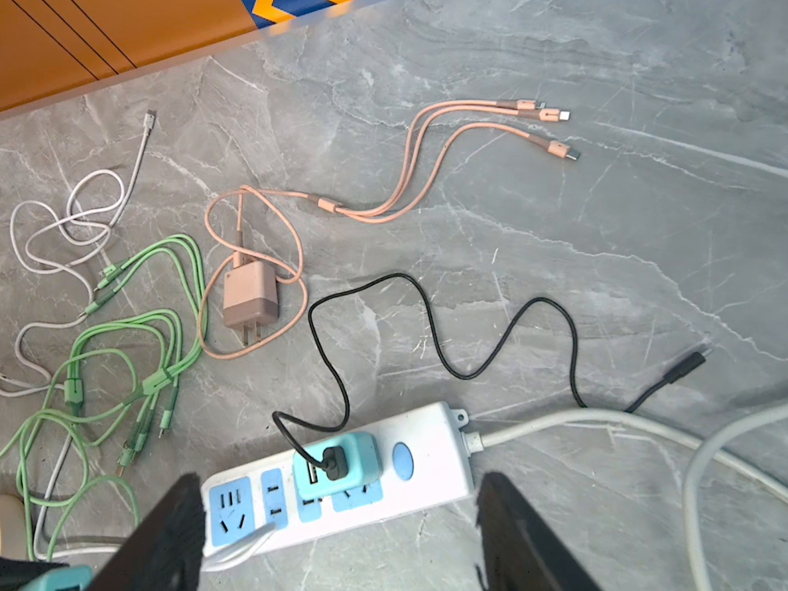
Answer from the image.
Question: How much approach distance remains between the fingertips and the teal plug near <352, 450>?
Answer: 11.1 cm or so.

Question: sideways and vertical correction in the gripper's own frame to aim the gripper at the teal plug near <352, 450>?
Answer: To center the teal plug near <352, 450> on the tool axis, the gripper moves 0.5 cm right and 11.8 cm down.

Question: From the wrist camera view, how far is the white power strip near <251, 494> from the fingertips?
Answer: The gap is 24.3 cm.

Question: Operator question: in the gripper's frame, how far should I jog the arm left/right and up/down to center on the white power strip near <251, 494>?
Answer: It's 6.3 cm left and 19.0 cm down in the gripper's frame.

